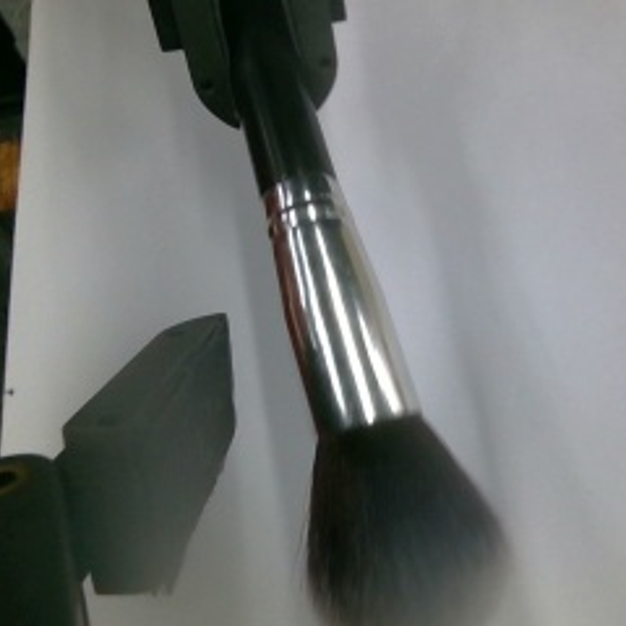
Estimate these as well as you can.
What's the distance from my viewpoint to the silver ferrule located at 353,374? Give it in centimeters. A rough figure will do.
~10 centimeters
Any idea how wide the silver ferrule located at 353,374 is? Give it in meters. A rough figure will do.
~0.02 meters
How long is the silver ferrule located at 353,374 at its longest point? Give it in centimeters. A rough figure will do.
~5 centimeters
